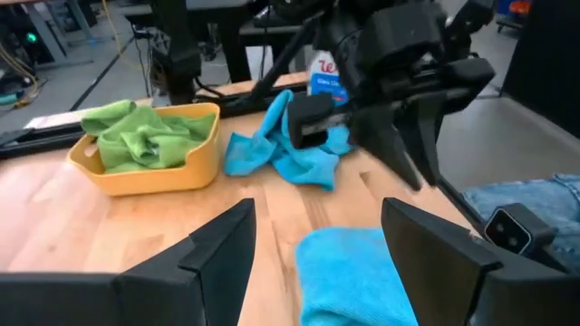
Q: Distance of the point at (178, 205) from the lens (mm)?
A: 430 mm from the camera.
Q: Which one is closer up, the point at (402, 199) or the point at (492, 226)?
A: The point at (492, 226) is closest.
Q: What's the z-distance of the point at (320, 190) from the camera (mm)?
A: Estimated at 426 mm.
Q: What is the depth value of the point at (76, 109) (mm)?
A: 2848 mm or so.
